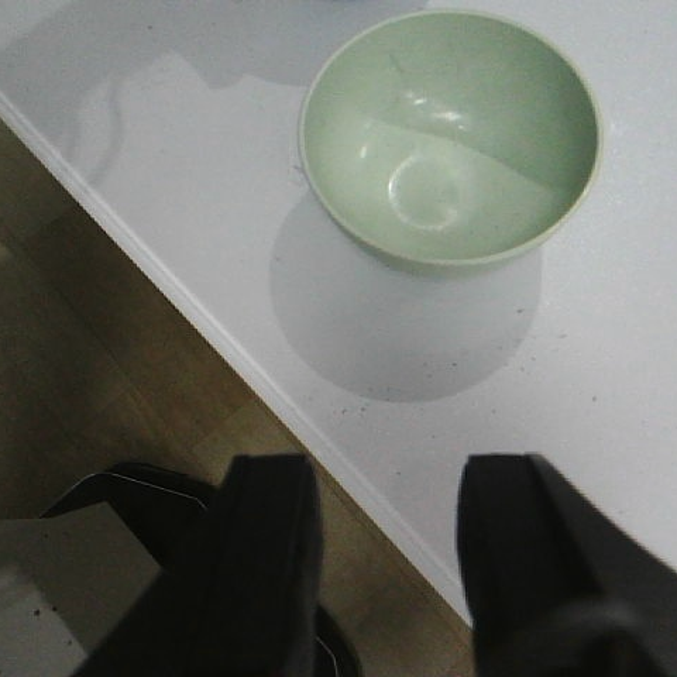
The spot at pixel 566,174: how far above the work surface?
It's 42 millimeters up.

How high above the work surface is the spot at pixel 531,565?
Its height is 227 millimeters.

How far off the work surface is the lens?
It's 314 millimeters up.

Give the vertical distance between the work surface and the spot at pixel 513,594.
It's 231 millimeters up.

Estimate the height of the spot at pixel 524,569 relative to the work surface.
Its height is 228 millimeters.

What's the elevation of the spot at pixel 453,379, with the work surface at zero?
Its height is 0 millimeters.

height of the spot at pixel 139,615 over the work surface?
Its height is 236 millimeters.

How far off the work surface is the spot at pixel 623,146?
It's 0 millimeters up.

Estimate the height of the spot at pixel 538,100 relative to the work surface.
Its height is 39 millimeters.

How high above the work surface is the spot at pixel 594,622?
Its height is 235 millimeters.

